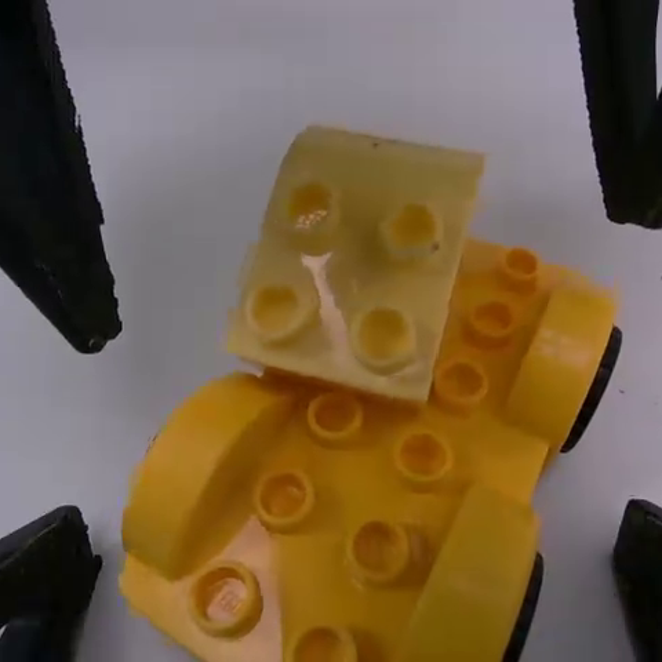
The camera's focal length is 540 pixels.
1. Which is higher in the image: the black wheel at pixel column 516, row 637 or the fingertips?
the fingertips
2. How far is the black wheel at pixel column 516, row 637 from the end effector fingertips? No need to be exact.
32 millimetres
